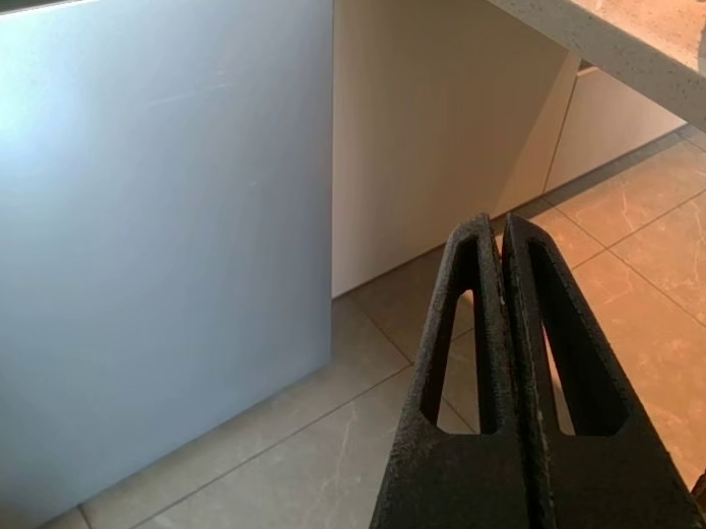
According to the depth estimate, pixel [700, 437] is 1.2 metres from the camera.
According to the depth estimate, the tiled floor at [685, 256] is 1.5 metres from the camera.
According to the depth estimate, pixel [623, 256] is 1.5 metres from the camera.
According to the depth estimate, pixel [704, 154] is 1.7 metres from the camera.
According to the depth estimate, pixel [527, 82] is 1.2 metres from the camera.
